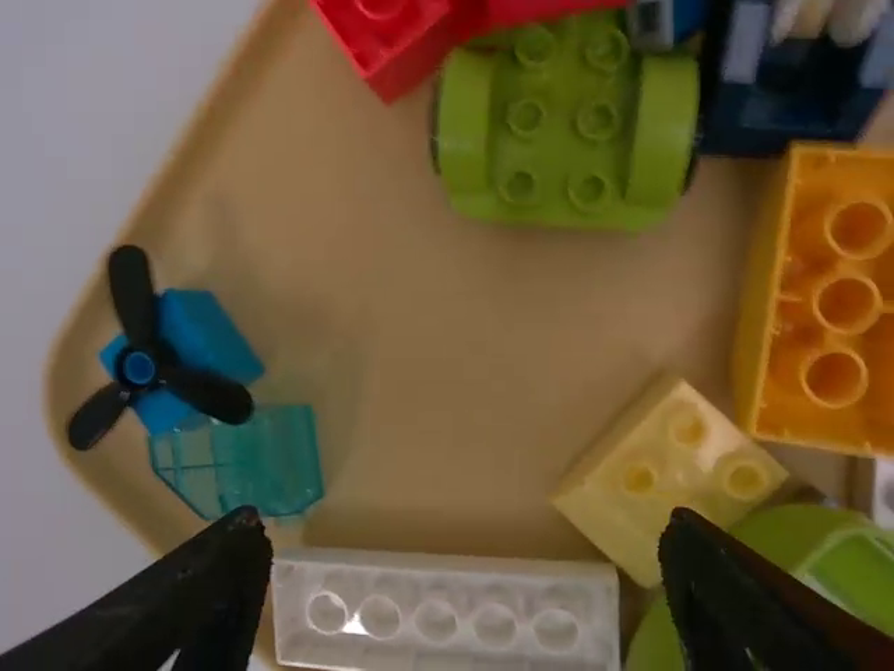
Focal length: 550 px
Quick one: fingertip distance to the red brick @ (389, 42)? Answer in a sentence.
The separation between the fingertips and the red brick @ (389, 42) measures 12.2 cm.
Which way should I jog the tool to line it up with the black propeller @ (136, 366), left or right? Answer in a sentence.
Relative to my fingers, the black propeller @ (136, 366) is on my left.
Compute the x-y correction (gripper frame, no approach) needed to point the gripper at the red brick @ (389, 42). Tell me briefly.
Go 1.9 cm left and 8.0 cm up.
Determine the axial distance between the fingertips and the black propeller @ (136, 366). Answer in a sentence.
Along the tool axis, the black propeller @ (136, 366) sits beyond the tool tip by 6.2 cm.
